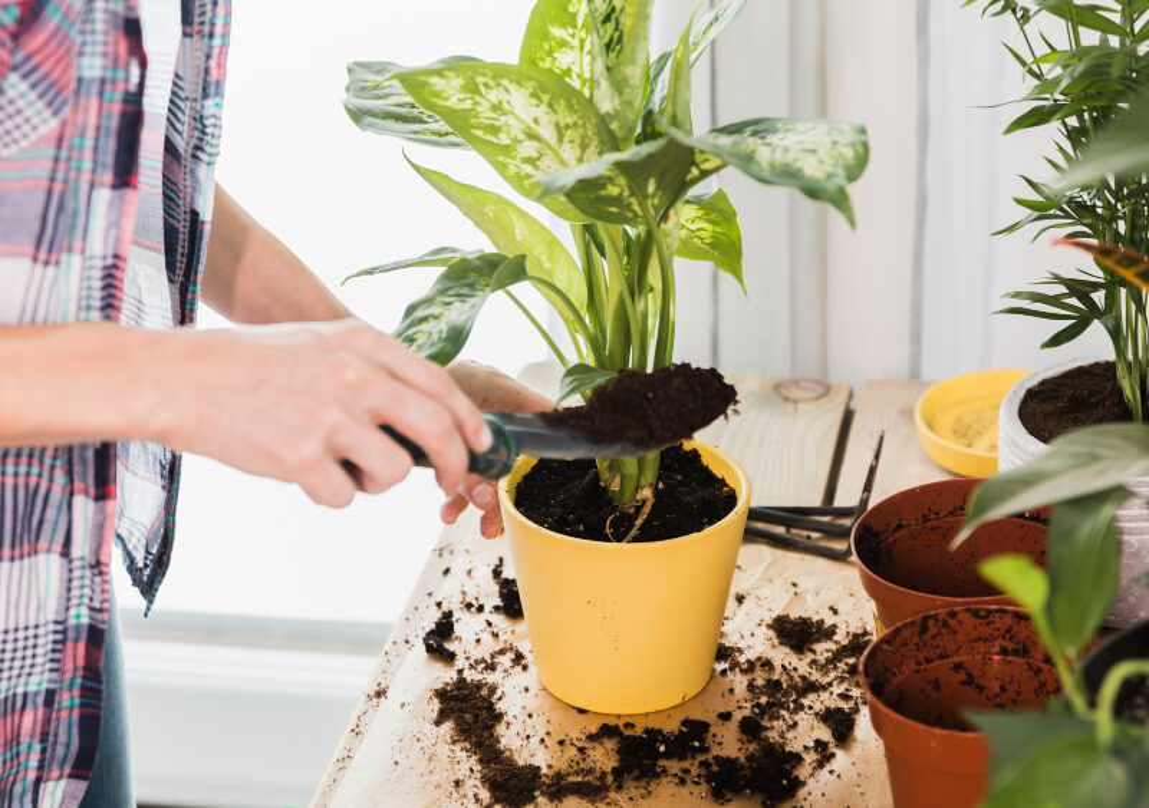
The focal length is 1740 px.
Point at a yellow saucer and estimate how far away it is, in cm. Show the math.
Position in the image: (964, 419)
Opposite edges: (942, 467), (988, 370)
Span in the image = √((988 − 942)² + (467 − 370)²) = 107 px
Actual span ≈ 8.2 cm
Distance = focal length × actual span / span in the image = 1740 × 8.2 / 107 = 133.3 cm
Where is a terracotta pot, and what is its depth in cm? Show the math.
Position in the image: (927, 553)
Opposite edges: (858, 561), (1044, 534)
Span in the image = √((1044 − 858)² + (561 − 534)²) = 188 px
Actual span ≈ 11.0 cm
Distance = focal length × actual span / span in the image = 1740 × 11.0 / 188 = 101.8 cm
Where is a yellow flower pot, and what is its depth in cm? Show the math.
Position in the image: (625, 603)
Opposite edges: (530, 640), (737, 557)
Span in the image = √((737 − 530)² + (640 − 557)²) = 223 px
Actual span ≈ 12.9 cm
Distance = focal length × actual span / span in the image = 1740 × 12.9 / 223 = 100.7 cm
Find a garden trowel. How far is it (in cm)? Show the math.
Position in the image: (527, 444)
Opposite edges: (395, 441), (662, 447)
Span in the image = √((662 − 395)² + (447 − 441)²) = 267 px
Actual span ≈ 14.3 cm
Distance = focal length × actual span / span in the image = 1740 × 14.3 / 267 = 93.2 cm
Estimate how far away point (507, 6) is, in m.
1.620
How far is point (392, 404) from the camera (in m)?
0.864
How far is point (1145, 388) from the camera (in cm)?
107.0
